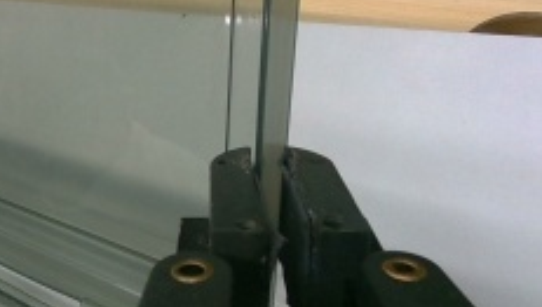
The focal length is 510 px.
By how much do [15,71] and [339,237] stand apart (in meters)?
0.12

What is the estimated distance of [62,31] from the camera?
5.47 inches

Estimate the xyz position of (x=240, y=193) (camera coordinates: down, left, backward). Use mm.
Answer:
(7, 5, -89)

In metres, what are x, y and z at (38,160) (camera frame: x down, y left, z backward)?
(0.002, 0.075, -0.158)

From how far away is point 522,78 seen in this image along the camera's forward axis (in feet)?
0.58

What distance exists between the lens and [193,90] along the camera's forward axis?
0.13 metres

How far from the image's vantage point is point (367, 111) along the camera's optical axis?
186 mm

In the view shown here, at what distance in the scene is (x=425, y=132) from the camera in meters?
0.17

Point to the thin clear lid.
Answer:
[43, 80]

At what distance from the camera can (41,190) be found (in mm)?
159

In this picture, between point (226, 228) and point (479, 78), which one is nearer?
point (226, 228)

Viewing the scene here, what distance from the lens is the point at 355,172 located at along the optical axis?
0.569 feet

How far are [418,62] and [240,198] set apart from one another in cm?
12.8

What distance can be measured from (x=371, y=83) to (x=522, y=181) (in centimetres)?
6.2

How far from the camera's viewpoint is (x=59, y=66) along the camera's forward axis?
0.14 meters

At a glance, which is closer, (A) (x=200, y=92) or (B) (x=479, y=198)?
(A) (x=200, y=92)

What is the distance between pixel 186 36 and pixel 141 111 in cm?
2.7

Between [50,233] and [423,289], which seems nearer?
[423,289]
